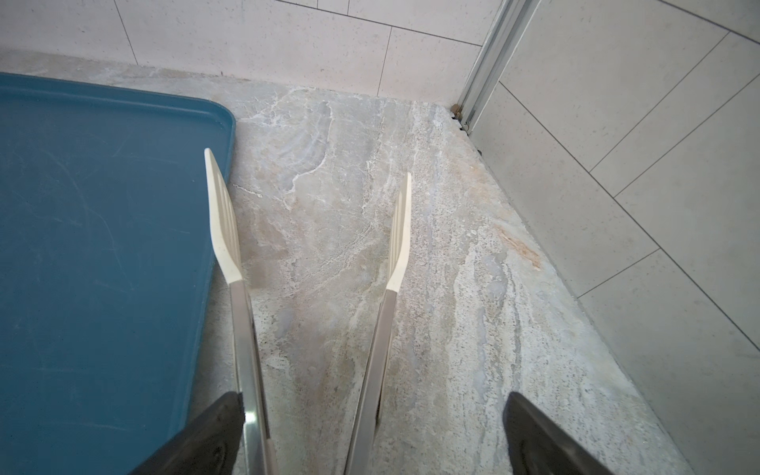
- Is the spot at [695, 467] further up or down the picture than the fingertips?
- Down.
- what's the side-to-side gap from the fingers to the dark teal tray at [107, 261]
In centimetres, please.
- 15.7 centimetres left.
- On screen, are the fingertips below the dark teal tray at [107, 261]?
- Yes.
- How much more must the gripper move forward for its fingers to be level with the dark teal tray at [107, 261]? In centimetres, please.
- About 8.5 centimetres.
